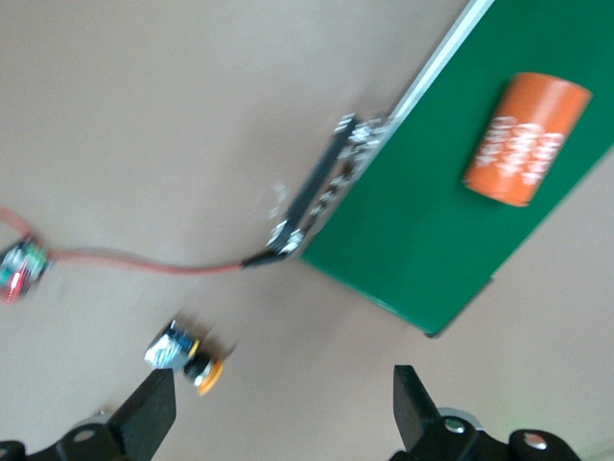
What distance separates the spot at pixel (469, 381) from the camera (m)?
0.454
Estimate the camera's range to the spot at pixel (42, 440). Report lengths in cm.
46.2
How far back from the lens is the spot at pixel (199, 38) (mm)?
300
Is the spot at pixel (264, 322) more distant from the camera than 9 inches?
Yes.
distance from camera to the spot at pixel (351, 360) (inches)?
17.1
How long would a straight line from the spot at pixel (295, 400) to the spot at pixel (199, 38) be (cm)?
40.0
